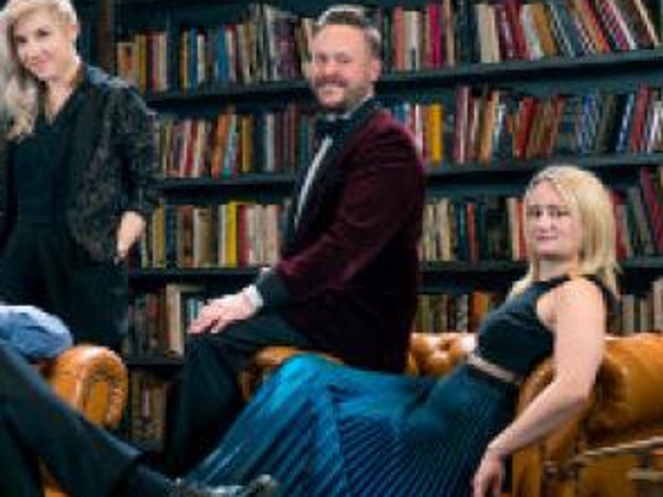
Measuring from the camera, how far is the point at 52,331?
11.5ft

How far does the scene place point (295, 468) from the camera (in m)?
3.40

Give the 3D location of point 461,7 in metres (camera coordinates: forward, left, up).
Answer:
(5.66, -0.43, 0.79)

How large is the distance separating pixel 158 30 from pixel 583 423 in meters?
3.38

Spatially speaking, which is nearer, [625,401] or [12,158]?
[625,401]

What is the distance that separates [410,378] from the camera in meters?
3.70

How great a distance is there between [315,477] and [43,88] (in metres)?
1.29

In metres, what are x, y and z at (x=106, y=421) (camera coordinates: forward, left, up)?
(3.57, 0.48, -0.37)

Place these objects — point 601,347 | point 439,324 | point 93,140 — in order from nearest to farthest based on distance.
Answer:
point 601,347 → point 93,140 → point 439,324

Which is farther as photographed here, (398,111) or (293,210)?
(398,111)

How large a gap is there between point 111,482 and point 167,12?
12.3ft

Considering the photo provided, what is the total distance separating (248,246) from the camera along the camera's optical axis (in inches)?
231

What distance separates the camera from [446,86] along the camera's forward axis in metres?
5.84

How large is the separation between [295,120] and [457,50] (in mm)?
614

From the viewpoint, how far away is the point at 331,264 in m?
3.82

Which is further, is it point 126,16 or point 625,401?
point 126,16

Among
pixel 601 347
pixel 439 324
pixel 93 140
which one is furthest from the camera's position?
pixel 439 324

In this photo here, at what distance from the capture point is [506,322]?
3504 millimetres

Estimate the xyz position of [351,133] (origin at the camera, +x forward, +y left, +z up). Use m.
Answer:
(3.93, -0.05, 0.26)

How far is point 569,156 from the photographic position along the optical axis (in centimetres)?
544

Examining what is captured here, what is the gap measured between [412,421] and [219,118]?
2.73 m

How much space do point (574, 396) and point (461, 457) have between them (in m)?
0.31

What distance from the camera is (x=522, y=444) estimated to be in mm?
3373
